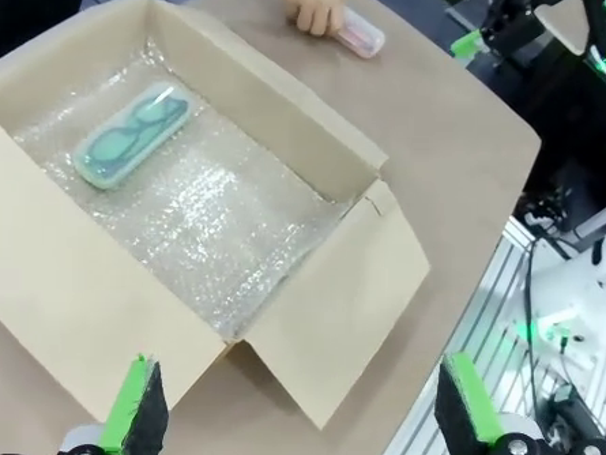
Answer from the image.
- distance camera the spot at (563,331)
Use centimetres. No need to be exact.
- It's about 80 centimetres away.
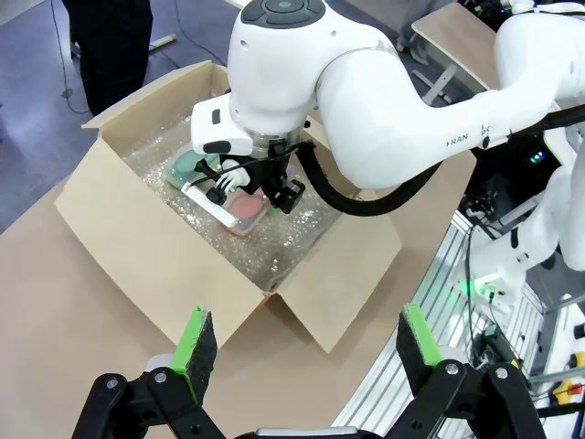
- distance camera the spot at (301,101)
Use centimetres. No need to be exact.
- It's about 29 centimetres away.
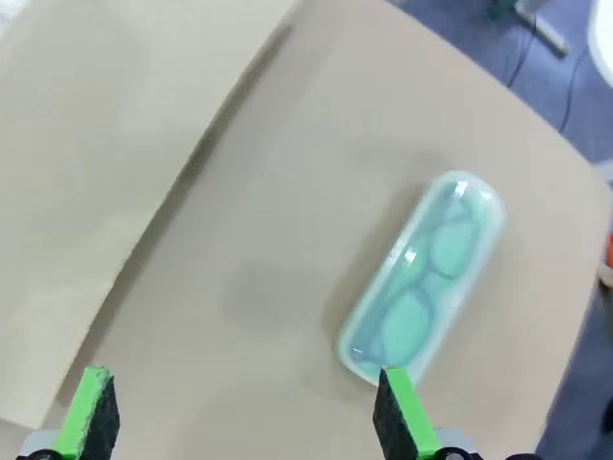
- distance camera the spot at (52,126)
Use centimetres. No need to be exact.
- It's about 20 centimetres away.
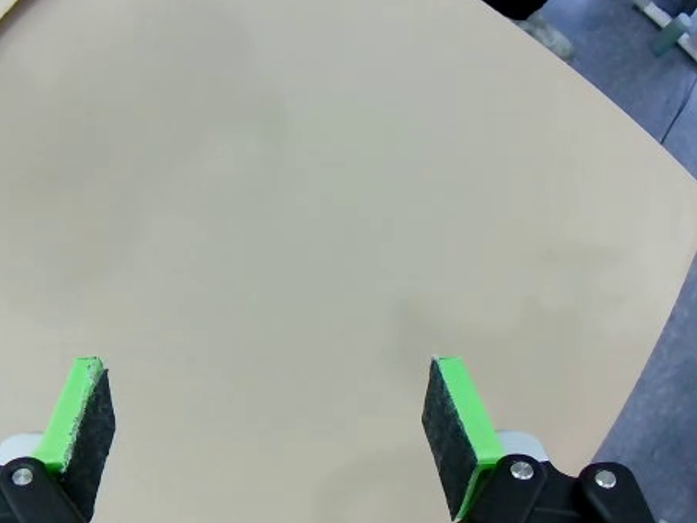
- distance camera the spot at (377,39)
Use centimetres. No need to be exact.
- It's about 46 centimetres away.
